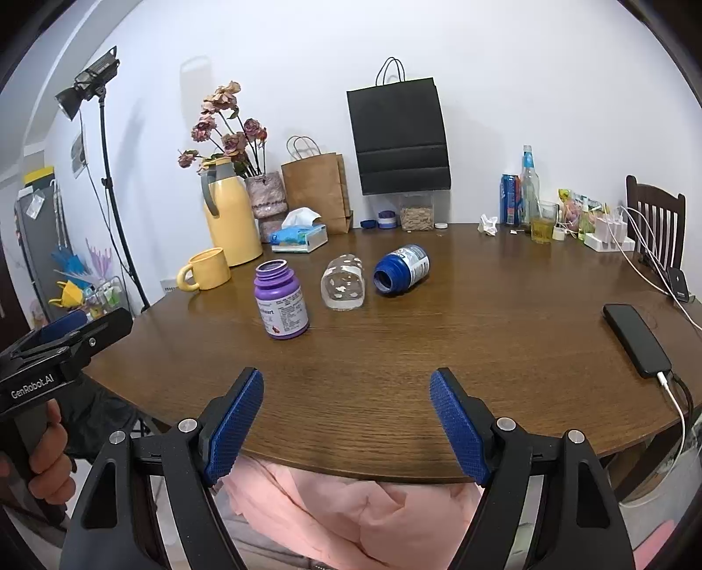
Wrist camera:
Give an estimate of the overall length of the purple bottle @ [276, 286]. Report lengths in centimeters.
It comes to about 10.7 centimetres.
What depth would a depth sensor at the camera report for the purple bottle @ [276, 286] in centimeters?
Close to 33.0 centimetres.
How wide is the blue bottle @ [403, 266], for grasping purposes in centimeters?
6.1 centimetres wide.
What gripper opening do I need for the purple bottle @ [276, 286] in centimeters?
Around 6.0 centimetres, I'd say.
